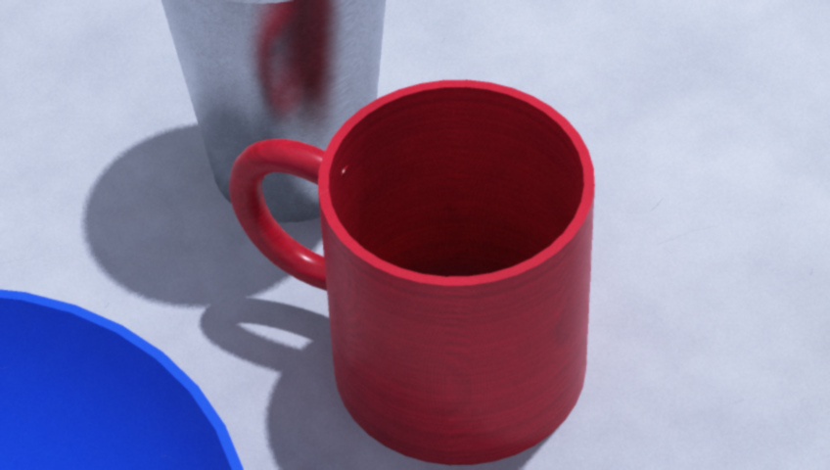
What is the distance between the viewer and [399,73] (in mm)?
803

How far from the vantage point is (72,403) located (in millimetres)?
675

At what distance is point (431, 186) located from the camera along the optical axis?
2.337ft

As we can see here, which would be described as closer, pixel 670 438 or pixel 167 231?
pixel 670 438

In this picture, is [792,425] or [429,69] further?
[429,69]

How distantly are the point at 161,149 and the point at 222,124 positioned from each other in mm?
63

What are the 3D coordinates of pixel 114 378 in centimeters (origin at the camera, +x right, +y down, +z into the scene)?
(-8.6, 4.1, 66.6)

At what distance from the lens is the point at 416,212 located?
71.9 centimetres

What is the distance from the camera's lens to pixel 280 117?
71.4 cm

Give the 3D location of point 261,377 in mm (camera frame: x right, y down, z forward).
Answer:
(-47, 44, 719)

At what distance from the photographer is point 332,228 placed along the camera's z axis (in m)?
0.646

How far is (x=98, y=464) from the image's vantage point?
0.673 m

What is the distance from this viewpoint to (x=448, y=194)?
71.6cm

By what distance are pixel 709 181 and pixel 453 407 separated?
0.470 feet

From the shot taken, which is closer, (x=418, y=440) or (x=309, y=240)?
(x=418, y=440)

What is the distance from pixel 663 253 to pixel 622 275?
0.053 ft

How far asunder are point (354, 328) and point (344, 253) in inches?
1.24
